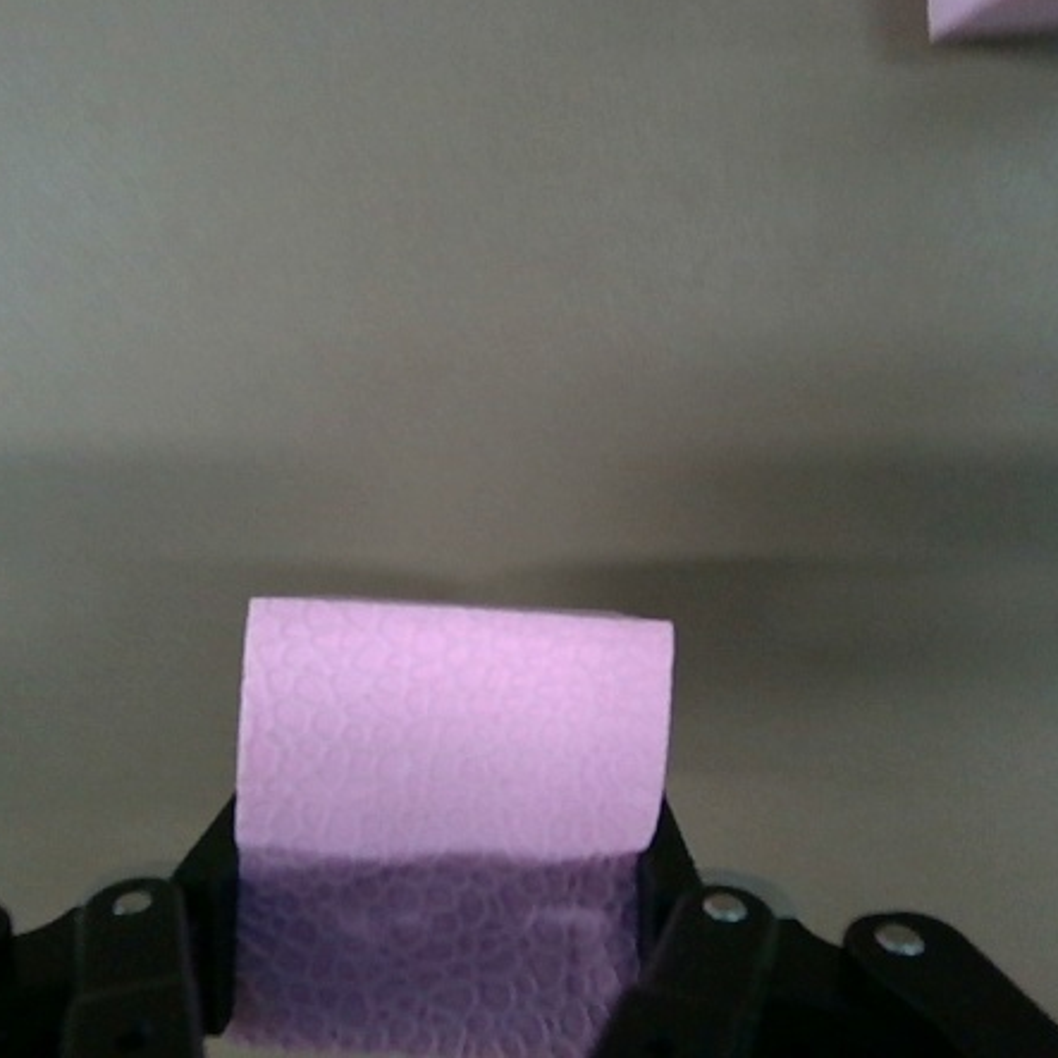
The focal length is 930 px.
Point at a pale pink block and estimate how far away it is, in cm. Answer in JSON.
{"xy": [404, 729], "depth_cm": 12.4}
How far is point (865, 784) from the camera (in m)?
0.282
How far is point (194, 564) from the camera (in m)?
0.263
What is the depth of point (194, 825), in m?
0.276
